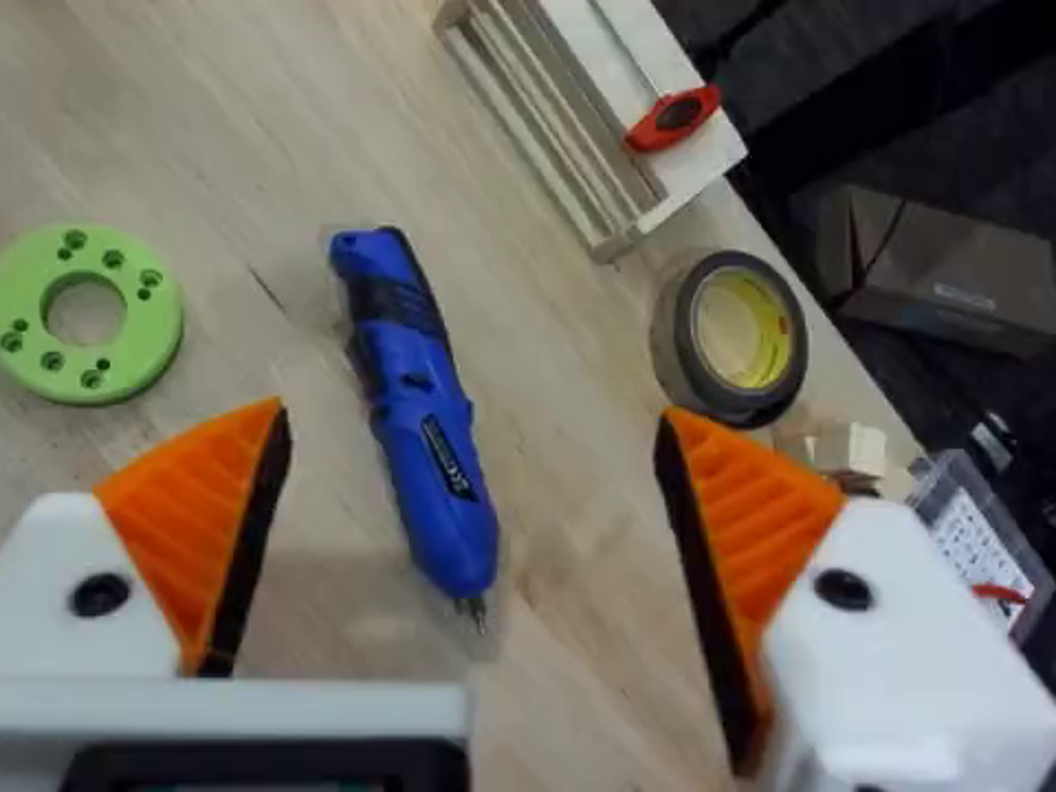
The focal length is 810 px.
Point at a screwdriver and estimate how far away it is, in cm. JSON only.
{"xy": [416, 441], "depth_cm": 41.3}
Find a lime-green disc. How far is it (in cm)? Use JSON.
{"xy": [82, 313], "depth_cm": 40.0}
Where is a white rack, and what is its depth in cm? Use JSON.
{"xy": [588, 100], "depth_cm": 48.3}
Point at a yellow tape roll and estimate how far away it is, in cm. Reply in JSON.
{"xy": [733, 331], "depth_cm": 54.5}
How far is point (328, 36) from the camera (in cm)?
47.9
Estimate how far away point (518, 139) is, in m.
0.507
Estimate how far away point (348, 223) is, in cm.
46.2
